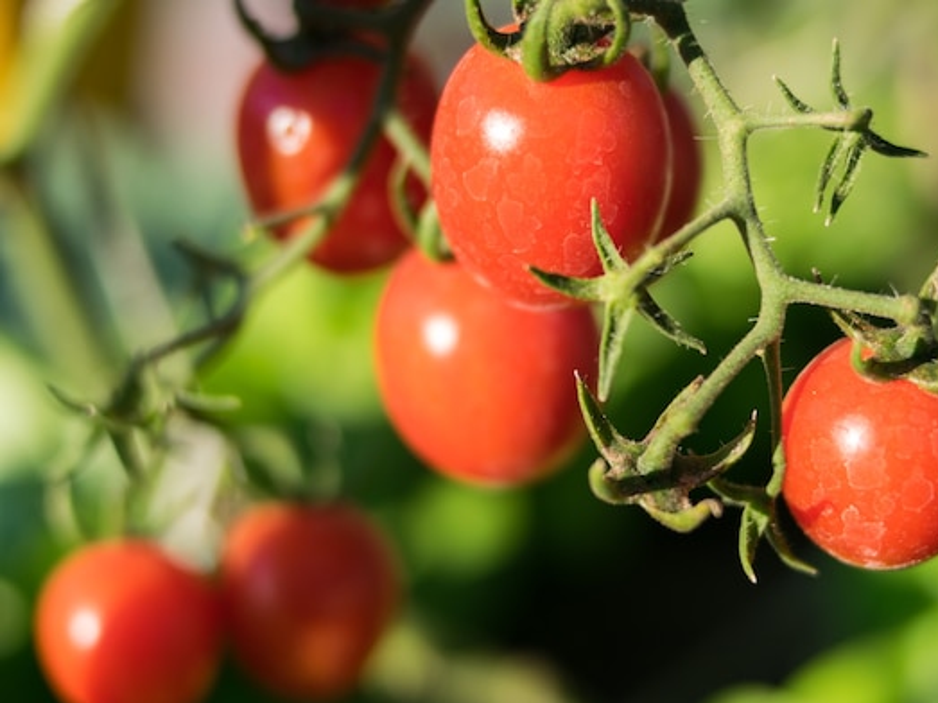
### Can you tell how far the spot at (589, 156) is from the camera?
23.4 cm

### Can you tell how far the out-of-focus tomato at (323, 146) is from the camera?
29.4 cm

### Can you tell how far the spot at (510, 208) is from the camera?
23.6 cm

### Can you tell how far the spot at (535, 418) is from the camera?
29.8 cm

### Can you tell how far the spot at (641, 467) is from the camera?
22.6 cm

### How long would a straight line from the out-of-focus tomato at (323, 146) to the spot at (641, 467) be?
8.8 cm

